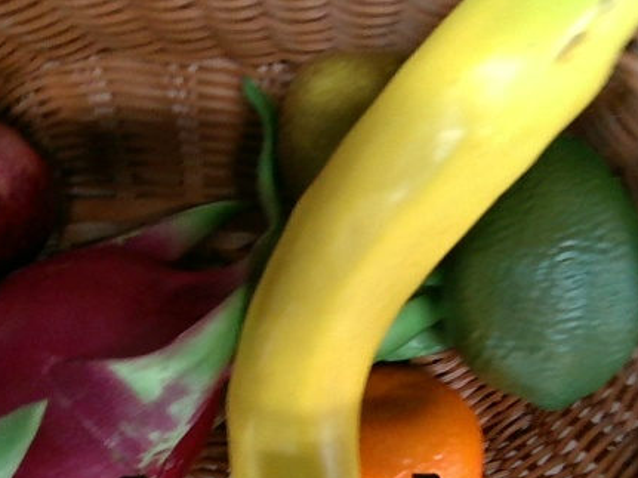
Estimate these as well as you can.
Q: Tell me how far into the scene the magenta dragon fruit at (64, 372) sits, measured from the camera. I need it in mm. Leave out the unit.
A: 168
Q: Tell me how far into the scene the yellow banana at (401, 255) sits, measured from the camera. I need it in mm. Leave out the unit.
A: 146
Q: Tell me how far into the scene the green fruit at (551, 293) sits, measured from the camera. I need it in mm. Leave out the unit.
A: 158
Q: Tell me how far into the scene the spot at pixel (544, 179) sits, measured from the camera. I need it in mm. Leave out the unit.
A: 163
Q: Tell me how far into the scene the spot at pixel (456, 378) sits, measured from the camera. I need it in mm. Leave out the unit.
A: 236
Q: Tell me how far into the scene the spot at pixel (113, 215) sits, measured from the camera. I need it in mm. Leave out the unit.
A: 255
